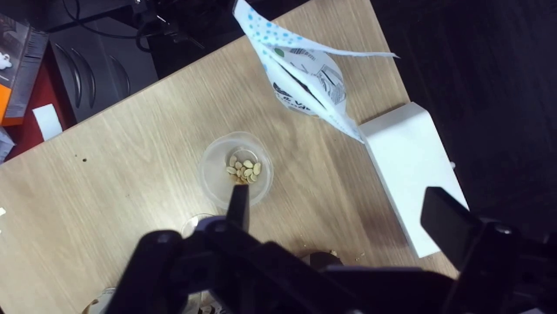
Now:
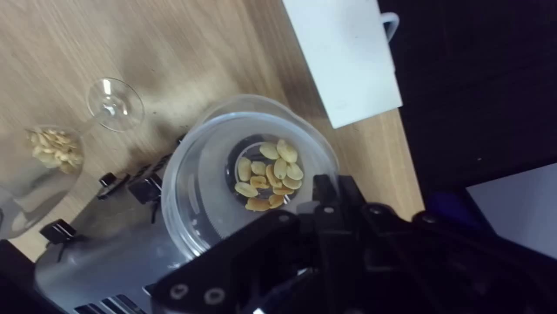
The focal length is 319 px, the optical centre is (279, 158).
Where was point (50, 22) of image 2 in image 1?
[167, 170]
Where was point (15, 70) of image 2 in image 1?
[123, 209]
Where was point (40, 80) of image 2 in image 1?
[143, 216]
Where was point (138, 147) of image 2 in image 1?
hidden
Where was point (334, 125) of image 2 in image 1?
[419, 255]
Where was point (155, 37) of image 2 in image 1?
[253, 181]
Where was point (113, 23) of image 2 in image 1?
[220, 171]
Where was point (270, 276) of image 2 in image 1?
on the gripper
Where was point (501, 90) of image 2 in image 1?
[518, 213]
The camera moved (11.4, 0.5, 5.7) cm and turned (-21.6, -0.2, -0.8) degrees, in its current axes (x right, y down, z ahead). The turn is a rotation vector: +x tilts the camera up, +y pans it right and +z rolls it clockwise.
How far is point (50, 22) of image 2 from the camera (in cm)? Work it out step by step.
Match in image 1: (167, 170)
Lens distortion: small
Corrected for the turn = (167, 170) rotated by (21.6, 0.2, 0.8) degrees = (162, 44)
Parallax in x = 162 - 50 = 112 px
Pixels from centre = 162 - 279 = -117 px
Depth = (focal length * move right - pixels from centre * move ahead) / parallax = (319 * 11.4 - (-117) * 5.7) / 112 = (3636.6 - (-666.9)) / 112 = 4303.5 / 112 = 38.4 cm
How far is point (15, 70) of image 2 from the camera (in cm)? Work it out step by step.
Match in image 1: (123, 209)
Lens distortion: small
Corrected for the turn = (123, 209) rotated by (21.6, 0.2, 0.8) degrees = (123, 85)
Parallax in x = 123 - 15 = 108 px
Pixels from centre = 123 - 279 = -156 px
Depth = (focal length * move right - pixels from centre * move ahead) / parallax = (319 * 11.4 - (-156) * 5.7) / 108 = (3636.6 - (-889.2)) / 108 = 4525.8 / 108 = 41.9 cm
